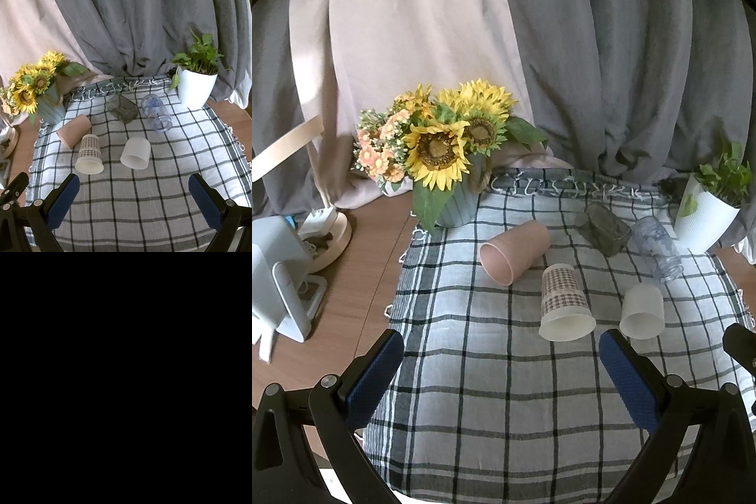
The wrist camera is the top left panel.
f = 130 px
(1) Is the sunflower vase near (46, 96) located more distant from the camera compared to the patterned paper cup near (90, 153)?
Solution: Yes.
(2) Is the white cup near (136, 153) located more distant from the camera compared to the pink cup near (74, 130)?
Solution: No.
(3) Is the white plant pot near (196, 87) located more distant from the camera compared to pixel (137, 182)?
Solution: Yes.
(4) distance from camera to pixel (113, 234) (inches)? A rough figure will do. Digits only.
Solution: 9
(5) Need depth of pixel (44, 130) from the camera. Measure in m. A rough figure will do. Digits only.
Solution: 0.49
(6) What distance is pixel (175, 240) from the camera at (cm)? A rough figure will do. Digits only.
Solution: 19
